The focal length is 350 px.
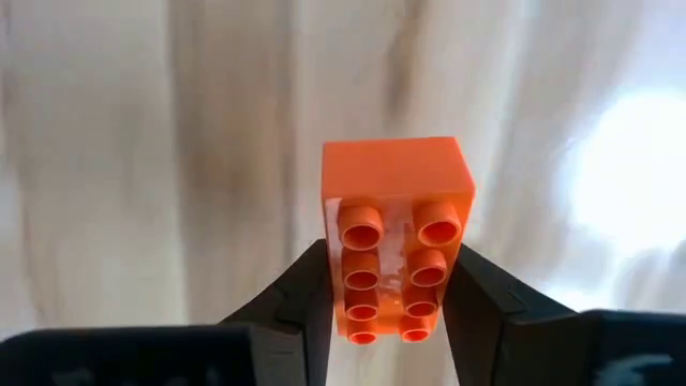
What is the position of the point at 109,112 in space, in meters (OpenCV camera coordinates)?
(-0.081, -0.028, 0.116)

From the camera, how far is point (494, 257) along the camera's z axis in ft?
0.57

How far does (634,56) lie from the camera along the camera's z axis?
0.15 meters

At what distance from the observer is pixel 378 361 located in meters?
0.18

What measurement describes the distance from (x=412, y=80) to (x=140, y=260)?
0.13 meters

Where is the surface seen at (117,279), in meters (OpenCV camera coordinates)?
(-0.092, 0.034, 0.137)

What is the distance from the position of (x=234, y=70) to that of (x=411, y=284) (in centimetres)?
9.1

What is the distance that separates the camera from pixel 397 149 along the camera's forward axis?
7.8 centimetres

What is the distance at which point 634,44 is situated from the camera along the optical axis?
149mm

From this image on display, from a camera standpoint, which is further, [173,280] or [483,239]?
[483,239]

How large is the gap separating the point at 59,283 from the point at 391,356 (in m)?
0.15

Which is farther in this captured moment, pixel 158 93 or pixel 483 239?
pixel 483 239

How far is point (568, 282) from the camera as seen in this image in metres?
0.19

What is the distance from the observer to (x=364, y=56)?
0.416ft

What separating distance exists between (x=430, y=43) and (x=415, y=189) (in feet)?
0.28

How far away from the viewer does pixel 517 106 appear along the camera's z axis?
147 millimetres

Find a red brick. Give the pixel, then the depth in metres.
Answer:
(398, 237), 0.076 metres

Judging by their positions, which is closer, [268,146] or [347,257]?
[347,257]
